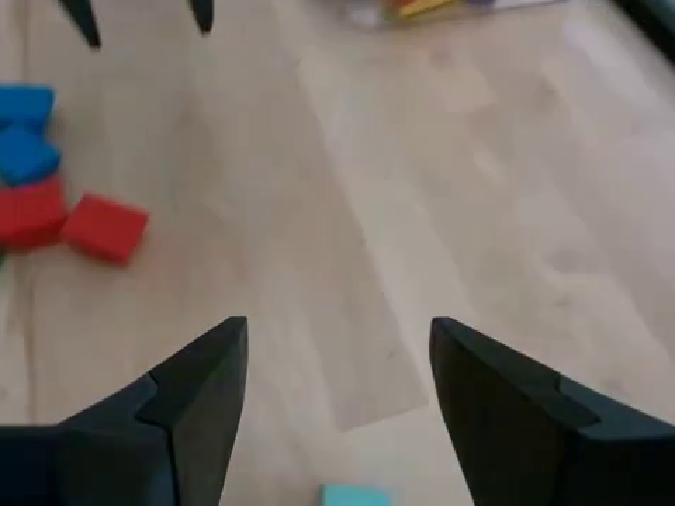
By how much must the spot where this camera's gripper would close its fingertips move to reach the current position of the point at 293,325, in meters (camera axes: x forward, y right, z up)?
(0.134, -0.025, -0.020)

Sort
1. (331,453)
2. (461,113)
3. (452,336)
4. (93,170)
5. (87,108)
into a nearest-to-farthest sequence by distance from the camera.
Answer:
(452,336) < (331,453) < (93,170) < (87,108) < (461,113)

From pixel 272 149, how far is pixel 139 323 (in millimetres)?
139

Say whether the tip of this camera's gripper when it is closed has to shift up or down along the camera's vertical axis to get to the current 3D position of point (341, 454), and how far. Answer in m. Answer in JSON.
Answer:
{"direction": "down", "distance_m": 0.077}

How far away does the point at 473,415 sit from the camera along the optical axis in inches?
3.42

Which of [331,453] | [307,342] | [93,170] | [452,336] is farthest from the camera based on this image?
[93,170]

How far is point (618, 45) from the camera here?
0.40m

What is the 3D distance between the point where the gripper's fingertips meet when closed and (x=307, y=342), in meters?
0.14

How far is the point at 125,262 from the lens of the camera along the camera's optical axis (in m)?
0.23

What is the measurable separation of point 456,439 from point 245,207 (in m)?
0.21

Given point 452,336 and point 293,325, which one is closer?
point 452,336

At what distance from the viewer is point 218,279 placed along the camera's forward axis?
0.823 ft

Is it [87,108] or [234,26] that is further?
[234,26]

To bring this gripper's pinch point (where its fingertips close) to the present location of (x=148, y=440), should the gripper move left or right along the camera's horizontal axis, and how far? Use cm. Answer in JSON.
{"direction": "left", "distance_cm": 2.3}

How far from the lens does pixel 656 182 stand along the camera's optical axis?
327 millimetres

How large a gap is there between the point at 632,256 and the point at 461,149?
0.405 feet

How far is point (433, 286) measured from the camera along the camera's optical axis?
26.6 cm

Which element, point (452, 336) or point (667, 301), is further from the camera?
point (667, 301)

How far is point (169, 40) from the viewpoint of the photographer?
337 millimetres

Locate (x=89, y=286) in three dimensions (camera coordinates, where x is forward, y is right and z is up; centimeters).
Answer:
(23.8, -13.6, -1.8)

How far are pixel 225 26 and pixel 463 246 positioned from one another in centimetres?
24.9

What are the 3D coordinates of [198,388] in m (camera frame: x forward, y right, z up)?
(0.068, -0.021, -0.021)

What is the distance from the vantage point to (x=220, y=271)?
9.95 inches

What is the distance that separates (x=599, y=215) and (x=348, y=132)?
0.17m

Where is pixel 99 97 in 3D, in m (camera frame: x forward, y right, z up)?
(0.301, -0.165, 0.108)

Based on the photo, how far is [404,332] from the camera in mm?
251

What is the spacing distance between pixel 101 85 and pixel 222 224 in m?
0.15
